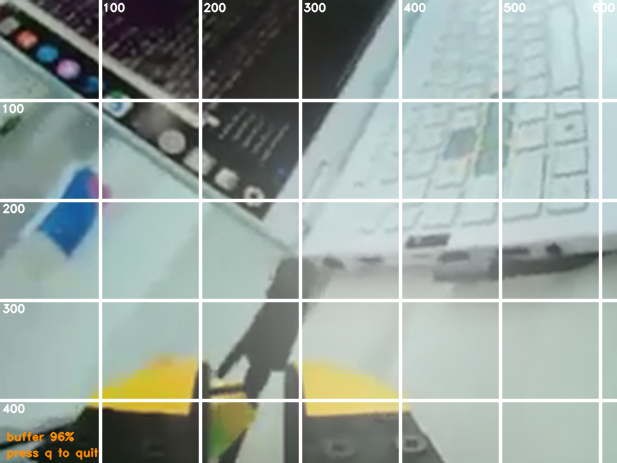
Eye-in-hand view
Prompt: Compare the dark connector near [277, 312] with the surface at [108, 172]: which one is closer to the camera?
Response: the dark connector near [277, 312]

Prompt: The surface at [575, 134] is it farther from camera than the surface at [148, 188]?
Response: no

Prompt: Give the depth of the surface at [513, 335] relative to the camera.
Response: 0.158 m

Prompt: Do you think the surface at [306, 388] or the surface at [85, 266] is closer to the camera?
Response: the surface at [306, 388]

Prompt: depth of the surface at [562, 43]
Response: 0.214 m

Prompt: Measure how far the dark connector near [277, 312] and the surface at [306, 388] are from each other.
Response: 0.044 m

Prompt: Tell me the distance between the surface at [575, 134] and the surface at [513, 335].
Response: 0.085 m

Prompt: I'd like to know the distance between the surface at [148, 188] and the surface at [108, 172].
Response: 0.264 m

